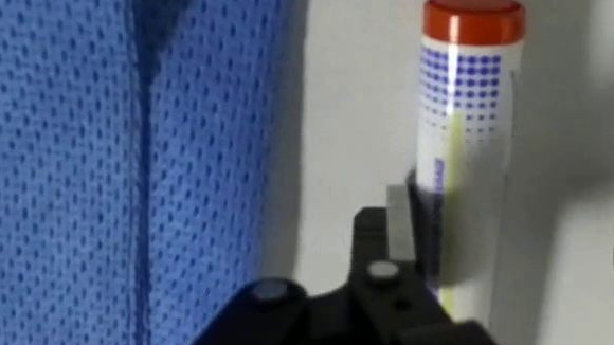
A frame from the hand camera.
So how far away from us is the point at (288, 76) in this picture, in centimetres? Tell me briefly.
Answer:
Looks like 16.7 cm.
From where this photo was taken, how far away is the marker near (466, 91), in centimetres? Tell me briefly.
Answer:
14.9 cm or so.
Find out if the point at (562, 83) is farther than 30 cm from the camera
Answer:
No.
Find the depth of the point at (259, 323). Measure in centimetres. Answer in a sentence.
Answer:
I'd estimate 11.3 cm.
How far does the point at (17, 270) lie from the point of view of this shot, in centimetres? Answer in a sentence.
Answer:
The point at (17, 270) sits about 18.7 cm away.
What's the distance to the point at (517, 47) from the camera position, in centimetres? Tell me briefly.
Answer:
14.7 cm from the camera.
What distance separates the point at (12, 161) from the camera, in centimetres? Tell me briefly.
Answer:
About 17.4 cm from the camera.
